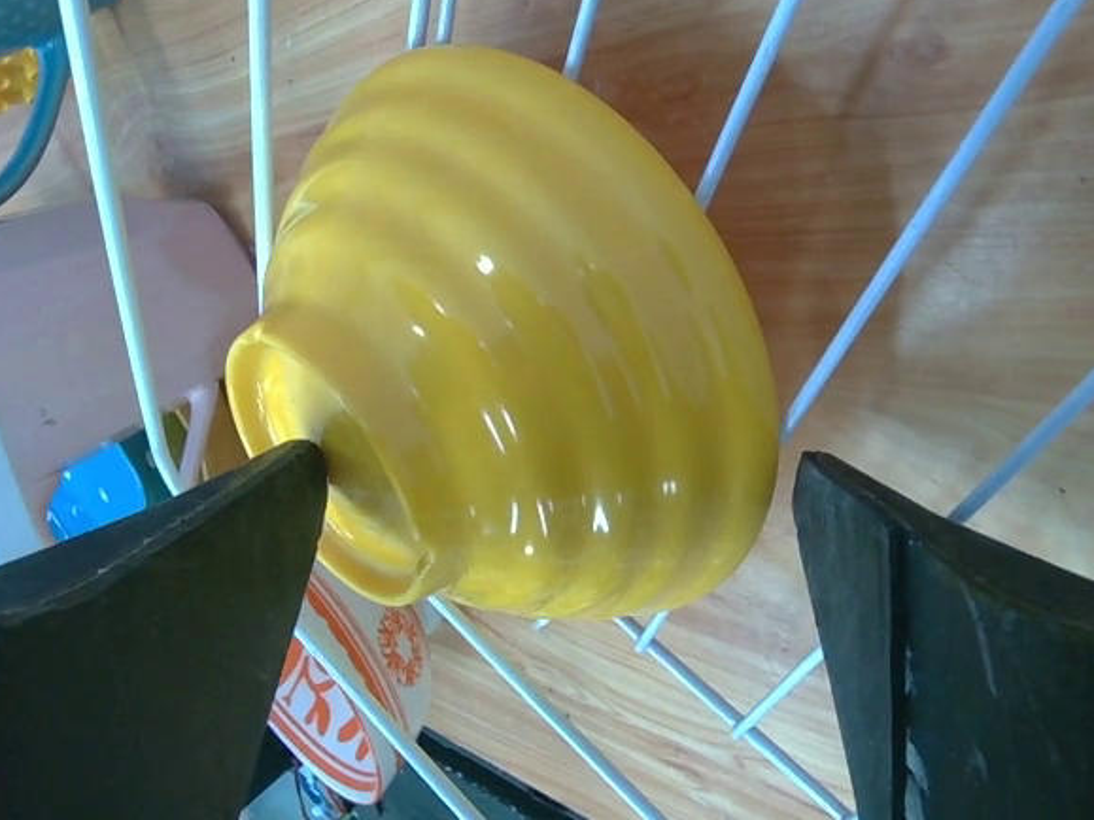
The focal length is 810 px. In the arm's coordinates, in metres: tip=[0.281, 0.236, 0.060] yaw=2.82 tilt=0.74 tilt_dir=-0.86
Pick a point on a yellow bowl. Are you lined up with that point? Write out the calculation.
Yellow bowl: pixel (505, 342)
Where the gripper would land if lowered straight down: (556, 459)
Offset right in the image: about 0.003 m
Offset up in the image: about 0.032 m
Image right, in the arm's axes = (cos(yaw), sin(yaw)) = (cos(2.82), sin(2.82)) = (-0.949, 0.316)
Image up, in the arm's axes = (-sin(yaw), cos(yaw)) = (-0.316, -0.949)
Move = offset right * image right + offset up * image up = 0.003 * (-0.949, 0.316) + 0.032 * (-0.316, -0.949) = (-0.013, -0.029) m
Target = tip + move = (0.281, 0.236) + (-0.013, -0.029) = (0.268, 0.207) m
Distance to move = sqrt((-0.013)^2 + (-0.029)^2) = 0.032 m
Lined up (within 0.02 m)? 0.032 >= 0.02, so no
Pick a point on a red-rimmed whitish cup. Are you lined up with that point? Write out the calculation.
Red-rimmed whitish cup: pixel (354, 632)
Where the gripper would land if lowered straight down: (556, 459)
Offset right in the image: about -0.090 m
Offset up in the image: about -0.111 m
Image right, in the arm's axes = (cos(yaw), sin(yaw)) = (cos(2.82), sin(2.82)) = (-0.949, 0.316)
Image up, in the arm's axes = (-sin(yaw), cos(yaw)) = (-0.316, -0.949)
Move = offset right * image right + offset up * image up = -0.090 * (-0.949, 0.316) + (-0.111) * (-0.316, -0.949) = (0.120, 0.077) m
Target = tip + move = (0.281, 0.236) + (0.120, 0.077) = (0.401, 0.313) m
Distance to move = sqrt(0.120^2 + 0.077^2) = 0.143 m
Lined up (within 0.02 m)? 0.143 >= 0.02, so no
